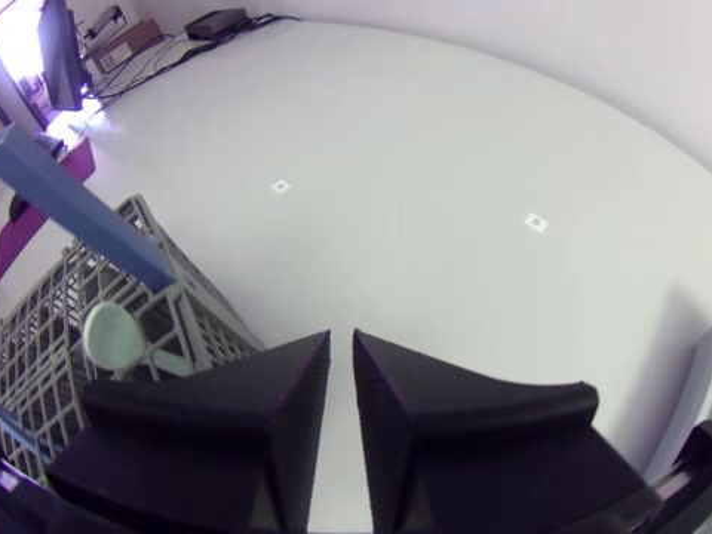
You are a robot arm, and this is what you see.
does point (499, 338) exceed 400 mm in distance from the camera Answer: no
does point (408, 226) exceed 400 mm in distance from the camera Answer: no
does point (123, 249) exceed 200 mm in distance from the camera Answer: no
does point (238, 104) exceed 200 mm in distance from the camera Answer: yes
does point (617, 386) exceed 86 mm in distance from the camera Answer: yes
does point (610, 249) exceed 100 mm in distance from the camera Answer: yes
